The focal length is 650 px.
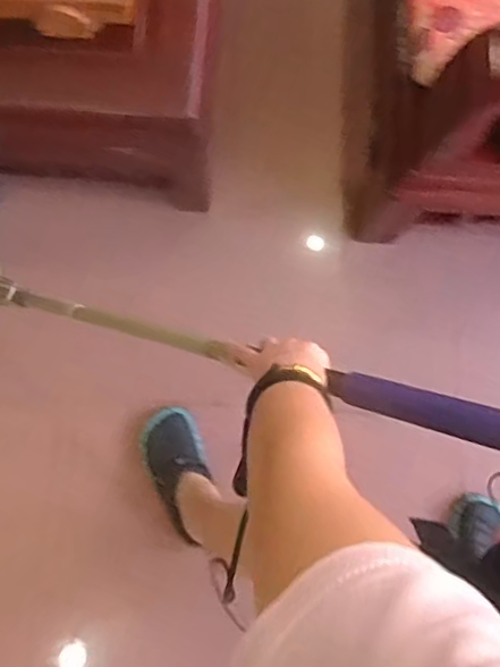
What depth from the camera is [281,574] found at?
0.301 m

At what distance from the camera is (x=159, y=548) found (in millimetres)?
1348

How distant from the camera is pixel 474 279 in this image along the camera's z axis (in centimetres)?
245.4

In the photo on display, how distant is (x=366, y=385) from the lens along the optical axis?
24.13 inches

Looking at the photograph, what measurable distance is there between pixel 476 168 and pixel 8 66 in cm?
71.8

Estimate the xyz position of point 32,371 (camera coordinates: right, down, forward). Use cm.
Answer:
(-43.3, 6.3, 130.8)

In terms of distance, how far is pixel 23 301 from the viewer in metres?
1.070

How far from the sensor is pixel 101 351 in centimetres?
131.0

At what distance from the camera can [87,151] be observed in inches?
42.76

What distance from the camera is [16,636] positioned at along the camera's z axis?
1.530 metres

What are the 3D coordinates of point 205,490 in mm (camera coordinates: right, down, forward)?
(-77, 253, 1157)

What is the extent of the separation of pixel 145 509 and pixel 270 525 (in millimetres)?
1082

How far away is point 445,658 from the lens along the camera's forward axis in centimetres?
16.8

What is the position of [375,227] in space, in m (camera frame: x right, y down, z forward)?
(0.257, -0.229, 1.332)
